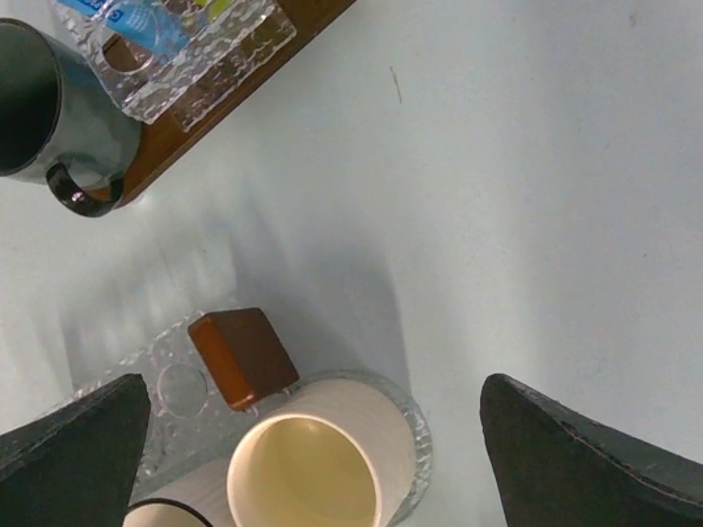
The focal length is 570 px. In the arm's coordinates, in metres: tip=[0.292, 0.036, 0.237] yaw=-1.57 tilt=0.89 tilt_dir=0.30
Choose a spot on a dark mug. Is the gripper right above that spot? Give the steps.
Dark mug: at (13, 104)
Where the gripper would land: (436, 327)
Offset right in the image ≈ -0.266 m
Offset up in the image ≈ 0.149 m
Image right, in the arm's axes = (cos(yaw), sin(yaw)) = (cos(-1.57), sin(-1.57)) = (0.001, -1.000)
Image up, in the arm's axes = (-sin(yaw), cos(yaw)) = (1.000, 0.001)
Move = offset right * image right + offset up * image up = -0.266 * (0.001, -1.000) + 0.149 * (1.000, 0.001) = (0.149, 0.266) m
Goal = tip + move = (0.292, 0.036) + (0.149, 0.266) = (0.441, 0.302) m
Distance to move = sqrt(0.149^2 + 0.266^2) = 0.305 m
Lined up (within 0.02 m)? 0.305 >= 0.02, so no
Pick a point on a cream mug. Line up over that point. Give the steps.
Cream mug: at (323, 459)
Where the gripper would land: (436, 327)
Offset right in the image ≈ -0.076 m
Offset up in the image ≈ -0.093 m
Image right, in the arm's axes = (cos(yaw), sin(yaw)) = (cos(-1.57), sin(-1.57)) = (0.001, -1.000)
Image up, in the arm's axes = (-sin(yaw), cos(yaw)) = (1.000, 0.001)
Move = offset right * image right + offset up * image up = -0.076 * (0.001, -1.000) + (-0.093) * (1.000, 0.001) = (-0.093, 0.076) m
Goal = tip + move = (0.292, 0.036) + (-0.093, 0.076) = (0.199, 0.112) m
Distance to move = sqrt((-0.093)^2 + 0.076^2) = 0.120 m
Lined up to begin with (within 0.02 m)? 0.120 >= 0.02, so no
